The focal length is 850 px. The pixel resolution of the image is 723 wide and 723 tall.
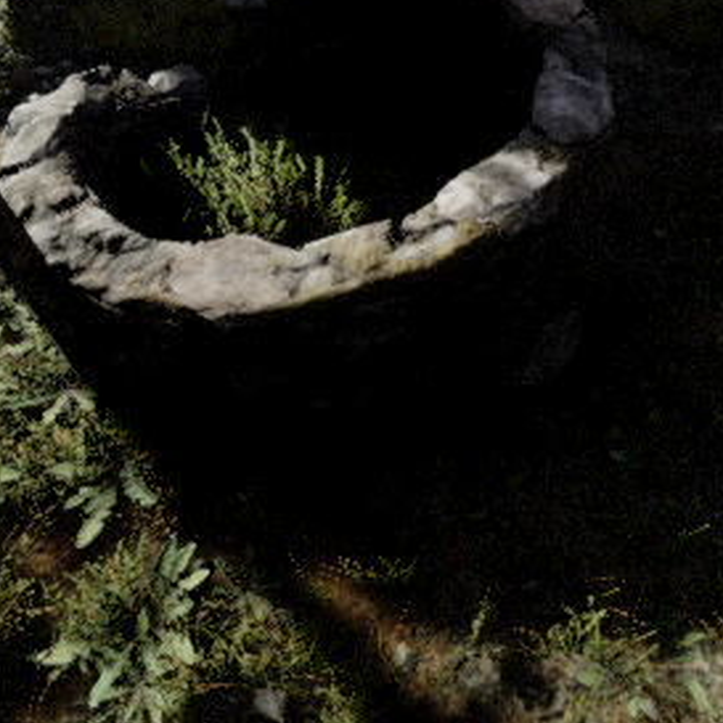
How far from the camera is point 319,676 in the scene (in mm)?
2139

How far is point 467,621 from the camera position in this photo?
2215 mm

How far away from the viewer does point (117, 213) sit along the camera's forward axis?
3129mm

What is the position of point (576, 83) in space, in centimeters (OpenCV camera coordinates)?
(64, -83, 236)

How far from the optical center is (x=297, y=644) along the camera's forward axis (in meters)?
2.08

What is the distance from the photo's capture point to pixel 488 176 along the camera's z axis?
2.18 meters

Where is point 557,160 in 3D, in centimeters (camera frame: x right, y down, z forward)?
(55, -57, 224)

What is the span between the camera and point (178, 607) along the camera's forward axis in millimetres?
2189

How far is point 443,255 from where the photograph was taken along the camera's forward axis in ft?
6.91

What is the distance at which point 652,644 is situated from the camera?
2140 millimetres

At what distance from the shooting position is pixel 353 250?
2148 millimetres

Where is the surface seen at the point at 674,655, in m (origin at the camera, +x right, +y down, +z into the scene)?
(0.76, 0.68, 2.12)
